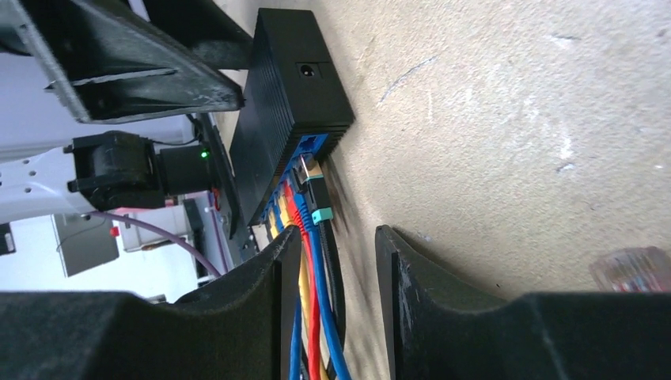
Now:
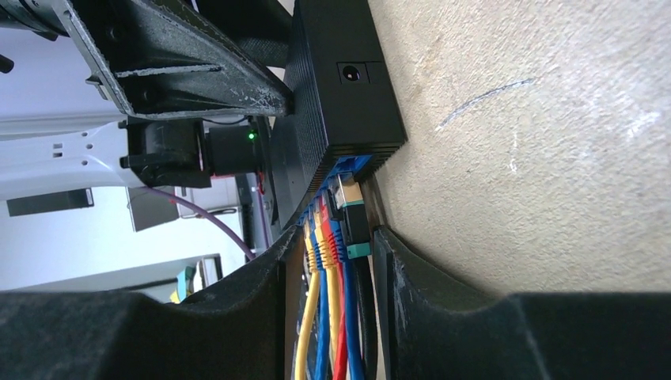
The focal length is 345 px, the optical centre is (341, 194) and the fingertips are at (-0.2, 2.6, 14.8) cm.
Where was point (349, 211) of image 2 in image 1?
[312, 183]
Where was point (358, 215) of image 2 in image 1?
[320, 186]
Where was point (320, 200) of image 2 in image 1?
[285, 183]
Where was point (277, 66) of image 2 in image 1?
[228, 68]
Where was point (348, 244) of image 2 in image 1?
[313, 211]
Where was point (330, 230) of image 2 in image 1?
[295, 207]
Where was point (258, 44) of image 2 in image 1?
[209, 51]
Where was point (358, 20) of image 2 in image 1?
[309, 31]
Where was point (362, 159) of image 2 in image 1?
[320, 138]
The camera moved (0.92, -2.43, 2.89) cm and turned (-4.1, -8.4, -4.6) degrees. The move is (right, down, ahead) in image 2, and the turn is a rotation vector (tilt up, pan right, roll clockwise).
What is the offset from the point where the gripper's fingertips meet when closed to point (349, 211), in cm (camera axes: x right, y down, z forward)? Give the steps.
Same point in image 1: (312, 183)
Lens distortion: small
Corrected for the turn = (312, 183) rotated by (4.1, 8.4, 4.6) degrees = (365, 158)
Shift in y = 158 − 211 = -53 px
Pixels from centre = 158 − 194 = -36 px
Depth = (focal length × move down − pixels from centre × move ahead) ÷ shift = (345 × (-2.43) − (-36) × 2.89) ÷ (-53) = (-838.35 − (-104.04)) ÷ (-53) = -734.31 ÷ (-53) = 13.9 cm
Right of the camera = (x − centre x) × depth ÷ focal length = (349 − 341) × 13.9 ÷ 345 = 0.3 cm
Down from the camera = (y − centre y) × depth ÷ focal length = (211 − 194) × 13.9 ÷ 345 = 0.7 cm
From the fingertips = (right, down, depth) − fingertips = (0.3, 0.7, 13.9) − (-0.2, 2.6, 14.8) = (0.5, -1.9, -0.9) cm
Between the fingers? no
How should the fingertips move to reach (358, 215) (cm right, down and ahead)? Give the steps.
Same point in image 1: (320, 186)
Lens distortion: small
Corrected for the turn = (320, 186) rotated by (4.1, 8.4, 4.6) degrees = (372, 162)
Shift in y = 162 − 215 = -53 px
Pixels from centre = 162 − 194 = -32 px
Depth = (focal length × move down − pixels from centre × move ahead) ÷ shift = (345 × (-2.43) − (-32) × 2.89) ÷ (-53) = (-838.35 − (-92.48)) ÷ (-53) = -745.87 ÷ (-53) = 14.1 cm
Right of the camera = (x − centre x) × depth ÷ focal length = (358 − 341) × 14.1 ÷ 345 = 0.7 cm
Down from the camera = (y − centre y) × depth ÷ focal length = (215 − 194) × 14.1 ÷ 345 = 0.9 cm
From the fingertips = (right, down, depth) − fingertips = (0.7, 0.9, 14.1) − (-0.2, 2.6, 14.8) = (0.9, -1.7, -0.7) cm
Between the fingers? maybe
